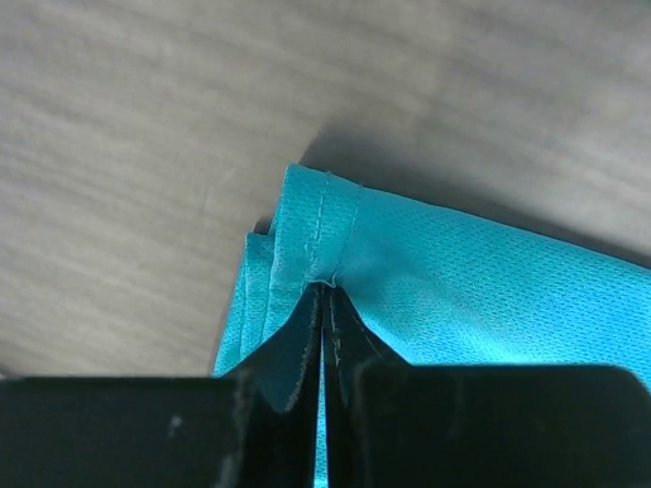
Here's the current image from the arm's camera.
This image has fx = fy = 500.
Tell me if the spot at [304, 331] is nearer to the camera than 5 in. Yes.
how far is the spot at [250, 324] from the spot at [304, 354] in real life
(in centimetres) 5.8 cm.
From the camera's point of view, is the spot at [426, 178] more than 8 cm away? Yes.
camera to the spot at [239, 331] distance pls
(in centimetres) 15.6 cm.
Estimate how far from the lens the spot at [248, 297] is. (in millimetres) 147 mm.
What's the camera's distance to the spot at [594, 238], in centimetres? 12.7 cm.
